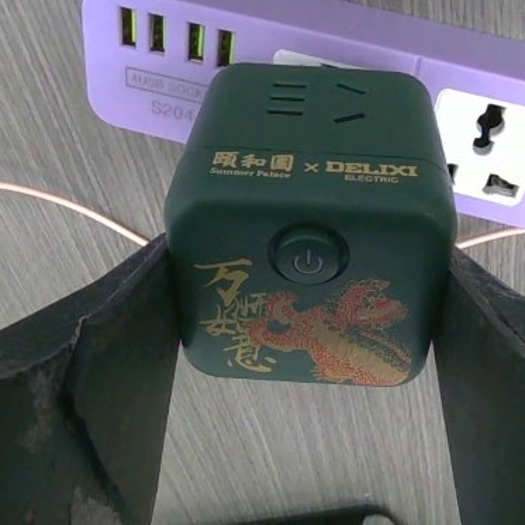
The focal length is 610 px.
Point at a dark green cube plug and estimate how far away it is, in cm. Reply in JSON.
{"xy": [313, 211], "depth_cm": 11.2}
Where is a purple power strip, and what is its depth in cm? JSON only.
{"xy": [159, 10], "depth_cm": 17.8}
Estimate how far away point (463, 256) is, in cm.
13.2
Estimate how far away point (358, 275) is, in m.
0.119
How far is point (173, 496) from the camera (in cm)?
40.1
